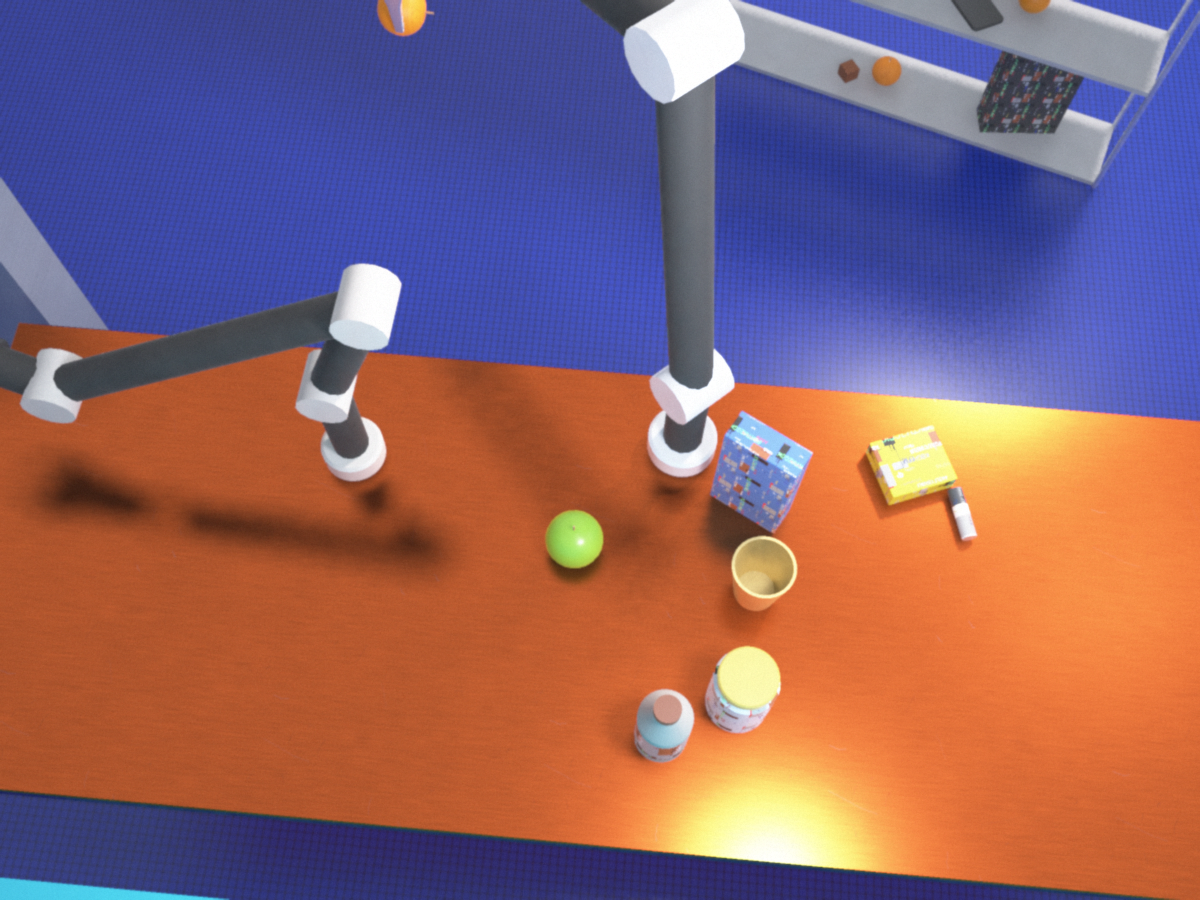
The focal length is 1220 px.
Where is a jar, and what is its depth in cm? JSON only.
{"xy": [742, 689], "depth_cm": 129.7}
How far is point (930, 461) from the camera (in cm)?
151.5
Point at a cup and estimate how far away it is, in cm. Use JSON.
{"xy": [762, 572], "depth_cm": 147.6}
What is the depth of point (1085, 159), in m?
2.545
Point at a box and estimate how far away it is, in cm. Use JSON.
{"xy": [759, 471], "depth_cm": 138.4}
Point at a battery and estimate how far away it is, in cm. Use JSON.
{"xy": [962, 513], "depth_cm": 149.6}
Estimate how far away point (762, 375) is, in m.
2.339
